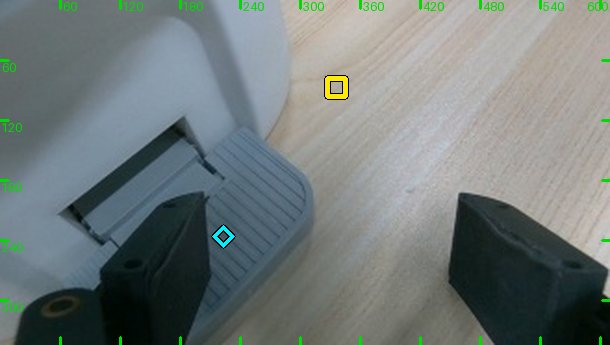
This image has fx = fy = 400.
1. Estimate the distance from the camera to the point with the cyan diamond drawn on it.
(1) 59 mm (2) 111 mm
2
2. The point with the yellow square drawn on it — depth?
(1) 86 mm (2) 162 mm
2
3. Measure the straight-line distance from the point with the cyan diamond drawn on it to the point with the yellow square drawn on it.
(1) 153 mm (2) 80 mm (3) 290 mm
2
